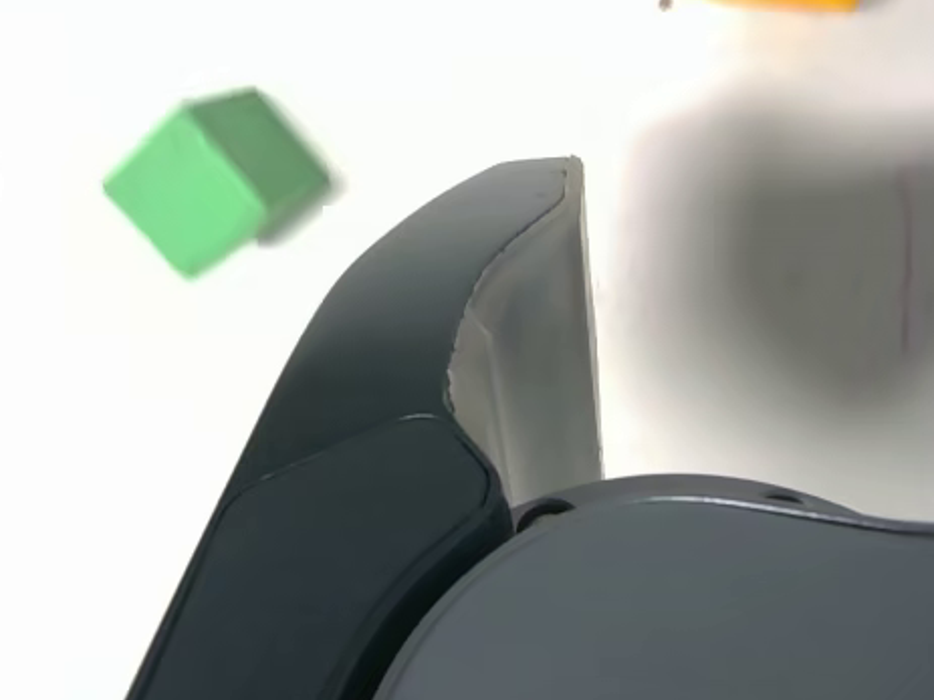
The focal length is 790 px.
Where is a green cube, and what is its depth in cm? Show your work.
Position in the image: (224, 172)
Opposite edges: (148, 237), (284, 123)
Apparent size = sqrt((284 - 148)^2 + (237 - 123)^2) = 177 px
True size ≈ 5.4 cm
Depth = focal length * true size / apparent size = 790 * 5.4 / 177 = 24.1 cm
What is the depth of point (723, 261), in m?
0.251
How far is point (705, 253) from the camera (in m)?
0.252
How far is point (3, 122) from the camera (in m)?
0.276
